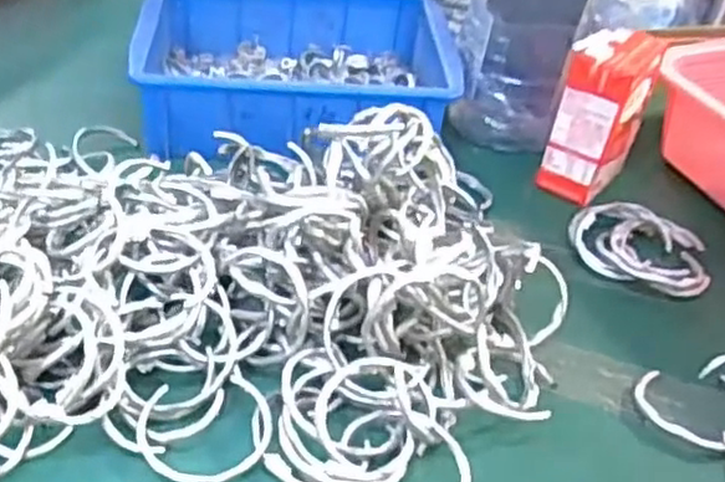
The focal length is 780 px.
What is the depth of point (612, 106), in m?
0.54
